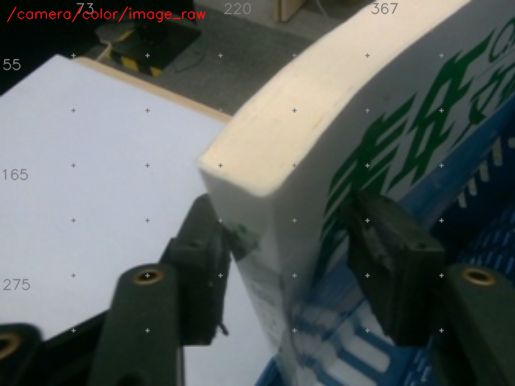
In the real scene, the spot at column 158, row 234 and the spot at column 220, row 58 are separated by 51.9 inches, point to point.
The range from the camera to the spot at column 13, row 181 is 15.8 inches.
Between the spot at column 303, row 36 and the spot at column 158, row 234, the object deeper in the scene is the spot at column 303, row 36.
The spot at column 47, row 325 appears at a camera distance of 12.2 inches.
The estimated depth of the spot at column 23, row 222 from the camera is 14.6 inches.
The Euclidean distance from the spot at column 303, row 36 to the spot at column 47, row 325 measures 61.5 inches.
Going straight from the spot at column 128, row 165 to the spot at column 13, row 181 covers 5.2 inches.
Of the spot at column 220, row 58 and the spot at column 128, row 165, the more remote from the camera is the spot at column 220, row 58.
